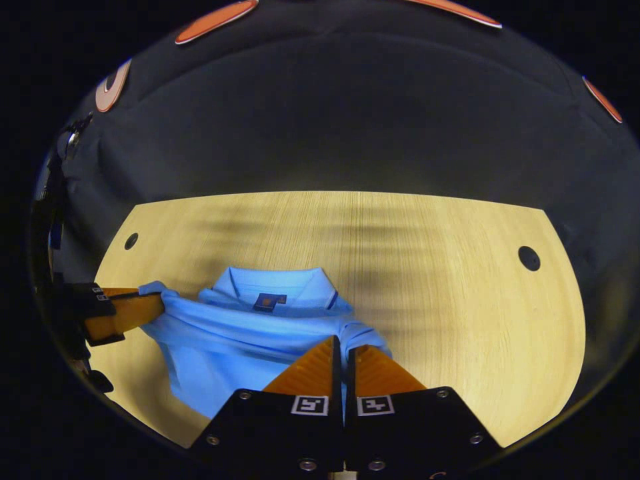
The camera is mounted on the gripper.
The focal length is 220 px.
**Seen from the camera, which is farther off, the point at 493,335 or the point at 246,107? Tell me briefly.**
The point at 246,107, by depth.

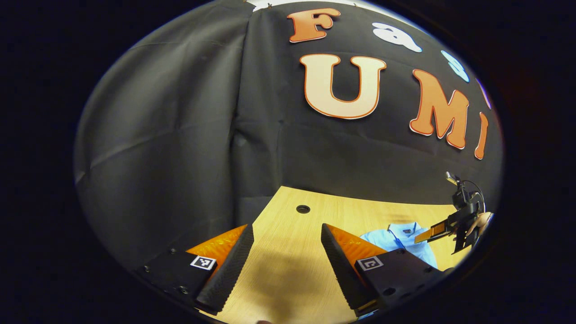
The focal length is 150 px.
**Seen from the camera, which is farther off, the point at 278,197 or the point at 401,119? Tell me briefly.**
The point at 278,197, by depth.

